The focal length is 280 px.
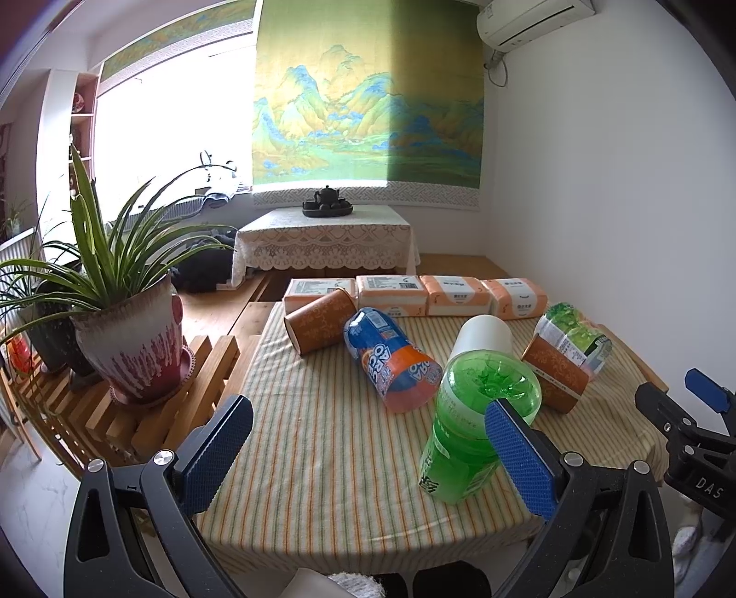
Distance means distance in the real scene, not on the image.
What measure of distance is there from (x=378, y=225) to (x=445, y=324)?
72.4 centimetres

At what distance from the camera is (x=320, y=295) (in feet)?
1.386

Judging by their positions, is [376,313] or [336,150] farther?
[336,150]

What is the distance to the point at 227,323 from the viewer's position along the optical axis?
100.9 centimetres

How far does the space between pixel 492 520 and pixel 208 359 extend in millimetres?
417

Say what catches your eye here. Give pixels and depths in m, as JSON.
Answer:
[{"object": "green cut bottle", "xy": [469, 428], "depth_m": 0.142}, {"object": "brown patterned cup", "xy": [554, 373], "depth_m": 0.254}, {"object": "white cup", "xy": [483, 338], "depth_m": 0.280}, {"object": "potted plant", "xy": [134, 341], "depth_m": 0.224}]

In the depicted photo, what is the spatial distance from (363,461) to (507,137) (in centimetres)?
186.9

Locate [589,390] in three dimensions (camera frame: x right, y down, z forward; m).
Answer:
(0.299, 0.104, 0.288)

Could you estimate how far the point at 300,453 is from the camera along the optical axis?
23.2 cm

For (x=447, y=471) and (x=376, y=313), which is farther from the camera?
(x=376, y=313)

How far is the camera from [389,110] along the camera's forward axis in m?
1.394

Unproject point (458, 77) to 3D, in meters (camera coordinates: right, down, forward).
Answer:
(0.566, -1.511, 1.270)

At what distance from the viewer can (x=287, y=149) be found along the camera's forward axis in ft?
4.820

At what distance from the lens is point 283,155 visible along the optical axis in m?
1.485

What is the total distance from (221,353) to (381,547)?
357 mm

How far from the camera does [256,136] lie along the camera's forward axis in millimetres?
1401

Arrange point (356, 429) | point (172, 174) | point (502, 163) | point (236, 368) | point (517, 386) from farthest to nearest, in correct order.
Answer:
point (172, 174)
point (502, 163)
point (236, 368)
point (356, 429)
point (517, 386)

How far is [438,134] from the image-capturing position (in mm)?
1480
